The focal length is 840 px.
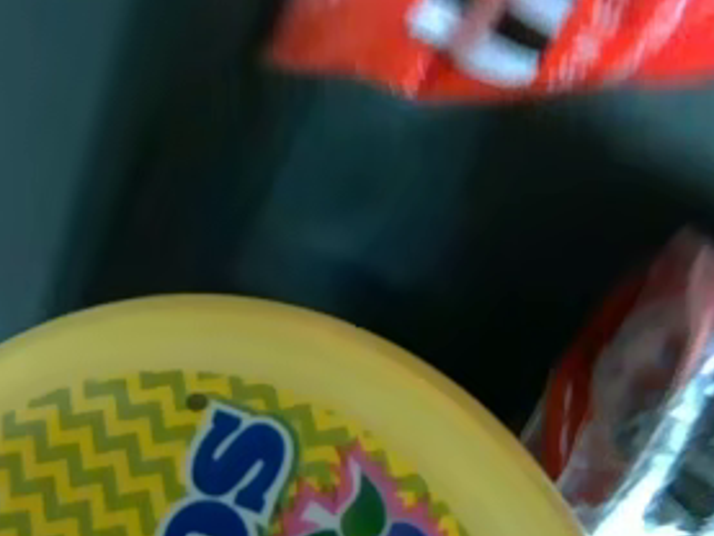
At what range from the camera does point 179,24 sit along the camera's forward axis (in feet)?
0.344

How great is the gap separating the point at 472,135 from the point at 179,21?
65 millimetres

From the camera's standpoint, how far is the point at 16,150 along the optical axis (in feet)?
0.373

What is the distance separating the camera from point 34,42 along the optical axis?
105 millimetres

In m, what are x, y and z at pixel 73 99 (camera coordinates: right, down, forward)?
(-0.037, -0.023, 0.107)

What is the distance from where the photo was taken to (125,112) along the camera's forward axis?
0.109 metres

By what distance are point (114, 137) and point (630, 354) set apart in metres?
0.081

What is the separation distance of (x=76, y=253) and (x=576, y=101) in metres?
0.084

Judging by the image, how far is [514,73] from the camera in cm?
11.2

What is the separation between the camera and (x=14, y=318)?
12.6 cm

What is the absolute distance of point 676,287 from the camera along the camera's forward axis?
13.4cm

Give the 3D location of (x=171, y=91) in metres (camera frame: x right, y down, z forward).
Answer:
(-0.025, -0.024, 0.111)

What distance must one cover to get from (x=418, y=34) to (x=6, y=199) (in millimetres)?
63

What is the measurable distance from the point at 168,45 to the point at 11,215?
0.037 metres

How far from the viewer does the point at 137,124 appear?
111mm

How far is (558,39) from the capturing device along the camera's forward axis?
0.108 metres

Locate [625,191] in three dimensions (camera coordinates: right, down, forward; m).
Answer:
(0.043, -0.012, 0.150)
